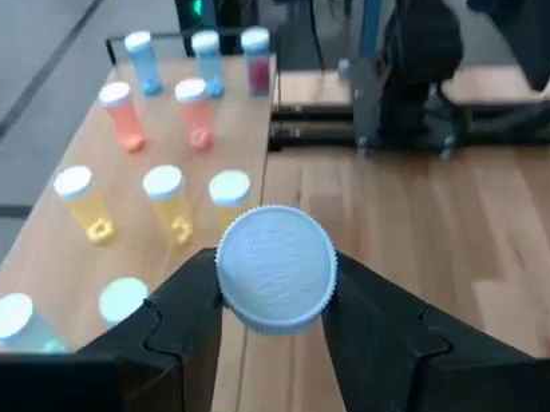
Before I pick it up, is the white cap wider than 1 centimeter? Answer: yes
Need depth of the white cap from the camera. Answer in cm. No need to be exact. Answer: 9
